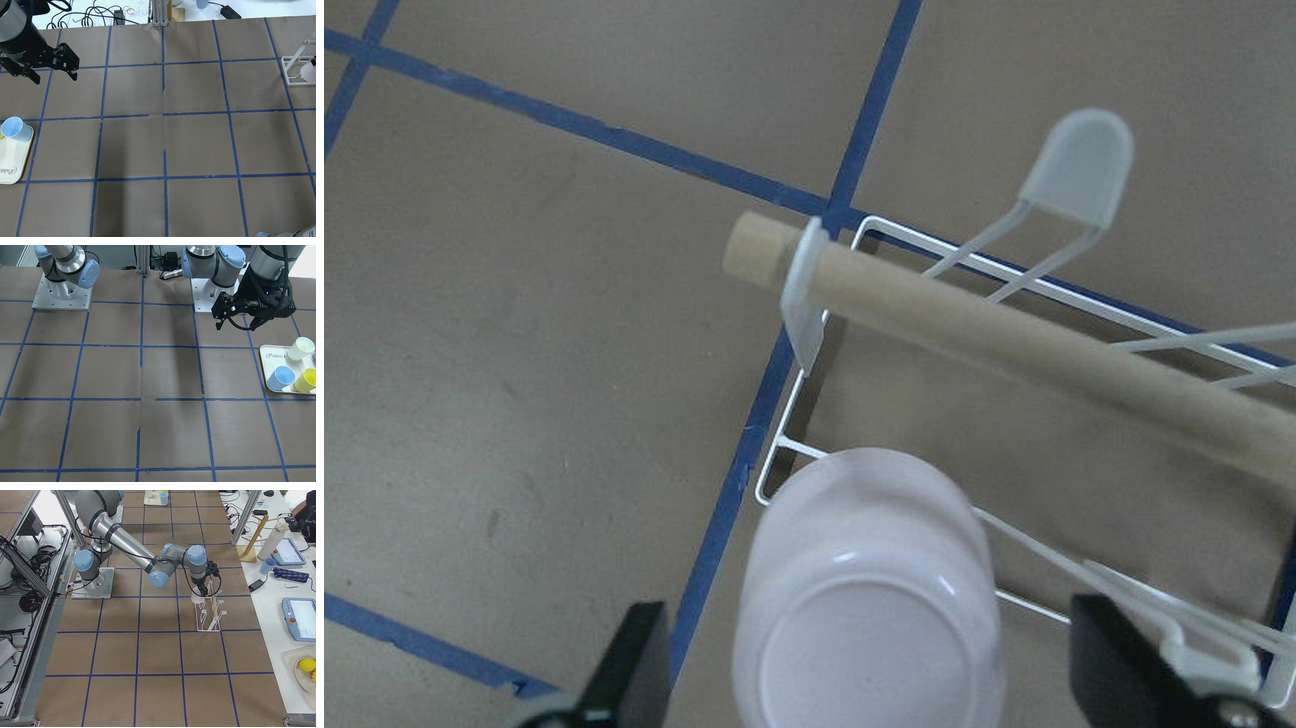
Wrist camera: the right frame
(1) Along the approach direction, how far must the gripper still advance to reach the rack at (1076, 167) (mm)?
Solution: About 6 millimeters
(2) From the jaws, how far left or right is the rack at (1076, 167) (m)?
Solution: 0.046 meters to the right
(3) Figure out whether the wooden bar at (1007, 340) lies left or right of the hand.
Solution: Right
